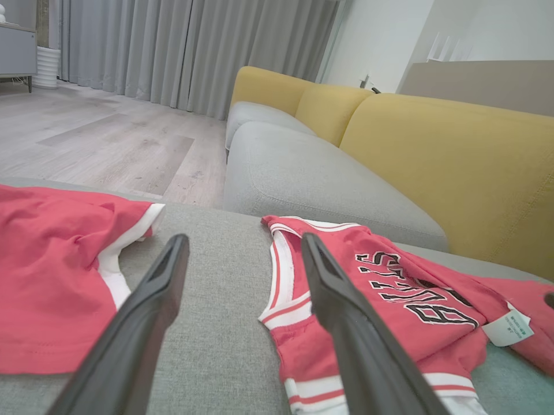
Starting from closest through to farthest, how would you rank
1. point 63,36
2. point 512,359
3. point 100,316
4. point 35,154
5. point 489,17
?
point 100,316 → point 512,359 → point 35,154 → point 489,17 → point 63,36

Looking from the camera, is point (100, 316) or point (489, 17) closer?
point (100, 316)

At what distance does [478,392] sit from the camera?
227 millimetres

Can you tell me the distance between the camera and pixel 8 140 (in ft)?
4.000

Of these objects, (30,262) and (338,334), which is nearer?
(338,334)

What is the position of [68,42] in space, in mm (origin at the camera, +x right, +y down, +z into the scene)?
(-2305, -1852, 2881)

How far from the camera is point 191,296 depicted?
225 millimetres

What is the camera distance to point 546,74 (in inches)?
39.84

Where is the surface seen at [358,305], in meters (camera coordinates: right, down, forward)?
(0.021, 0.025, 0.074)

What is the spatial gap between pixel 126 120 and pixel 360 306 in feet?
8.336

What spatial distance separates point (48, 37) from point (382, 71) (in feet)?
9.482

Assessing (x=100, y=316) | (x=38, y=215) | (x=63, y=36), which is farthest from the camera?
(x=63, y=36)

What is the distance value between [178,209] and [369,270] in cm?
25.1

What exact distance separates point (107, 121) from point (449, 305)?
2.337 m

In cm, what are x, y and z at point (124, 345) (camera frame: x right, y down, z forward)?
(-3.3, 3.1, 5.7)

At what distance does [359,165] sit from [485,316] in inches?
36.06

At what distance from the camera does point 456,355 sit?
23.6 cm

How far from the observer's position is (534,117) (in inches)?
29.82

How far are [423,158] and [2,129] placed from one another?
1988 millimetres

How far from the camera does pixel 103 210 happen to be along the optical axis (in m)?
0.228

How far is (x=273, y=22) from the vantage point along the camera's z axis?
3207 mm

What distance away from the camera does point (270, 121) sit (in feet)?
5.685

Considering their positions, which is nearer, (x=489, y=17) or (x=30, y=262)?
(x=30, y=262)
